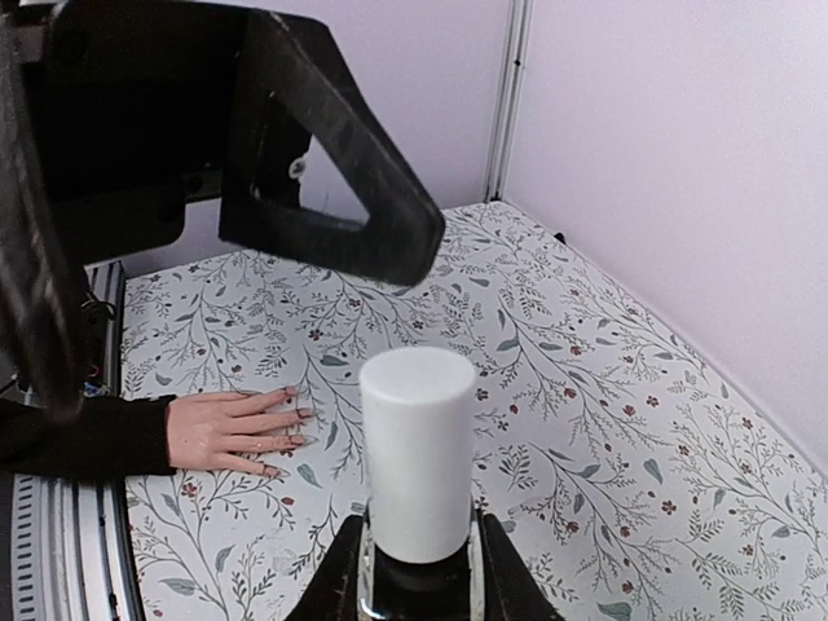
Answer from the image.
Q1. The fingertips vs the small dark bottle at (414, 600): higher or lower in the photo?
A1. higher

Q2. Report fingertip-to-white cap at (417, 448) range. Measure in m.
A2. 0.054 meters

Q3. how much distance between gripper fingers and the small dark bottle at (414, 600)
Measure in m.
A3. 0.032 meters

